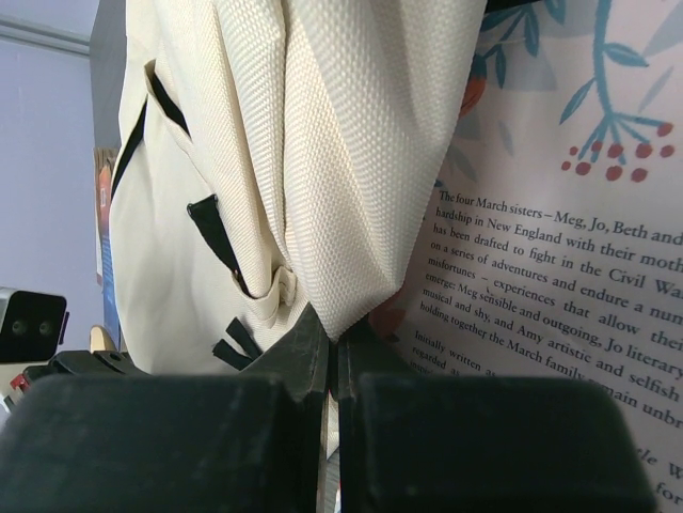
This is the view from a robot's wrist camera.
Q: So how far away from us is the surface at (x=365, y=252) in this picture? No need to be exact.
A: 10 cm
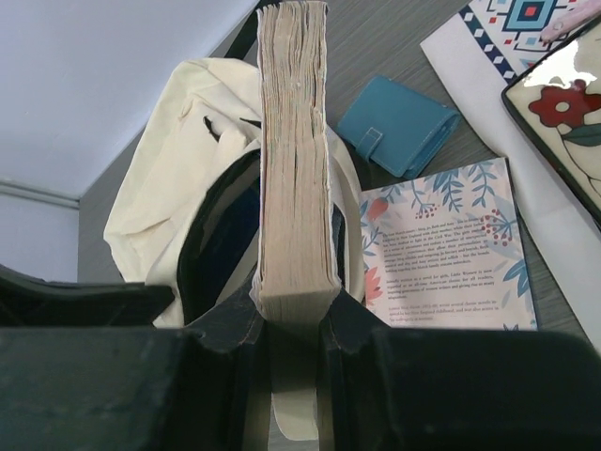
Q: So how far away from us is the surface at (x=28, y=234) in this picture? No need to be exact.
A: 84 cm
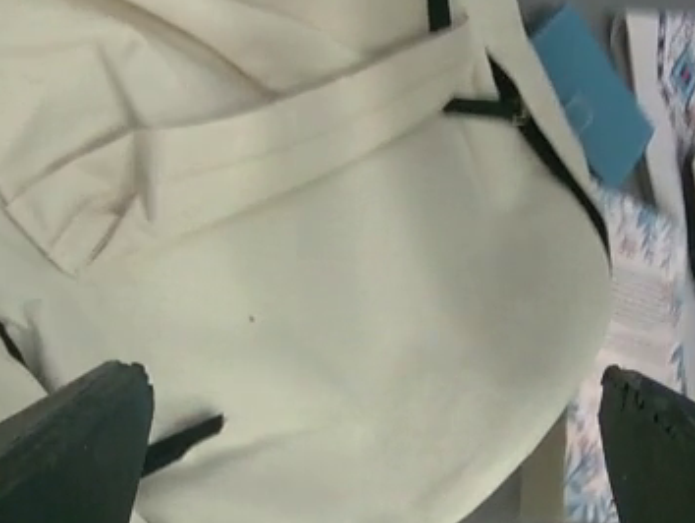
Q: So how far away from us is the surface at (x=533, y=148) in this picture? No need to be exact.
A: 42 cm
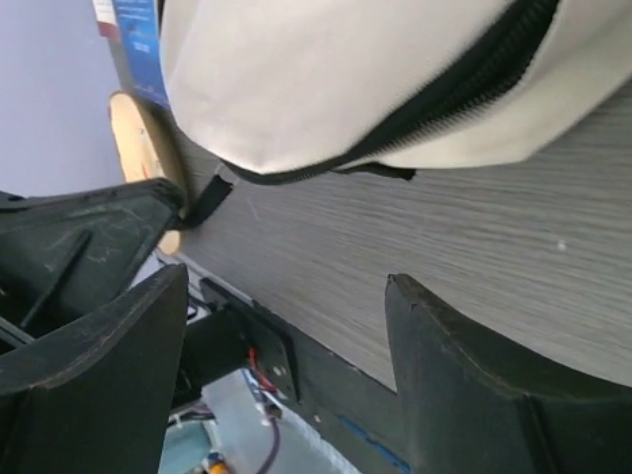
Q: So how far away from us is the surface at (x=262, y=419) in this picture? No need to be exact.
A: 58 cm
